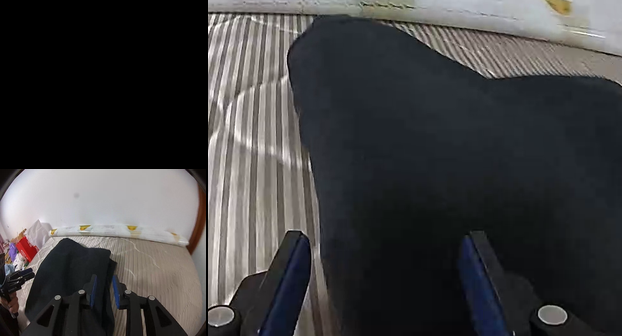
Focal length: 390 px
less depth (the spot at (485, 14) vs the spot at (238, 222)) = The spot at (238, 222).
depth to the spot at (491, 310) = 0.086 m.
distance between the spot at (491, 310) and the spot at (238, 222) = 0.143 m.
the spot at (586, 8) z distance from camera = 0.442 m.
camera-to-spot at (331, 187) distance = 0.157 m.
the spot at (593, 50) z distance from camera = 0.448 m.
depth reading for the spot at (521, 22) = 0.399 m.
